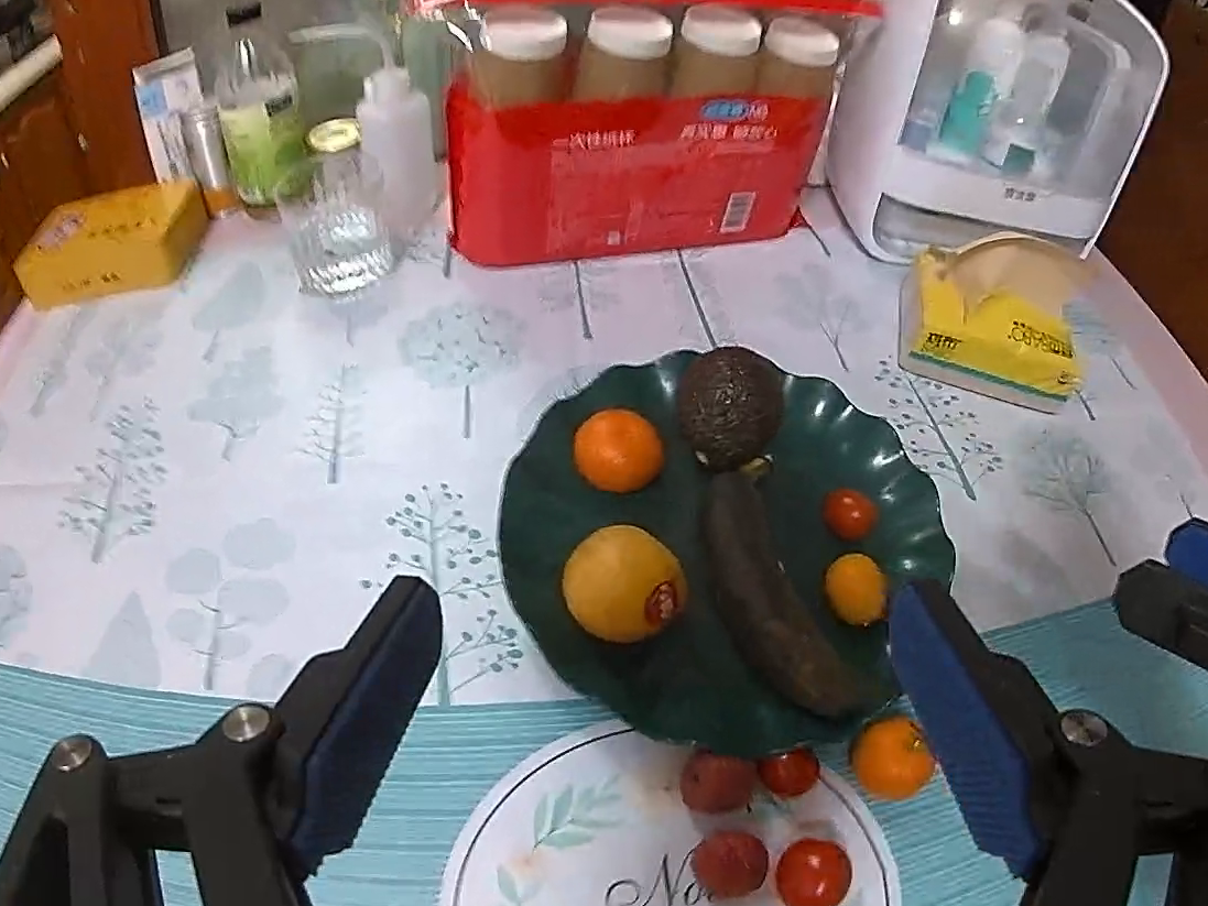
Q: Measuring sideways from the yellow tissue pack seen at (982, 312), which edge of the frame, left or right, could a ruler reach in the shortest distance?
A: Right
Q: If I pad the canvas so the yellow box seen at (113, 241) ends up centred, which side needs the extra padding, left or right?
A: Left
Q: Reading across the image the way English is read, which one comes earlier, the yellow tissue pack seen at (982, 312) or the dark rough-skinned avocado seen at (731, 391)?
A: The dark rough-skinned avocado
Q: Suppose a fan blew on the small red cherry tomato seen at (848, 510) from the side that faces away from the centre of the picture. Which way would it get pushed, right or left?
A: Left
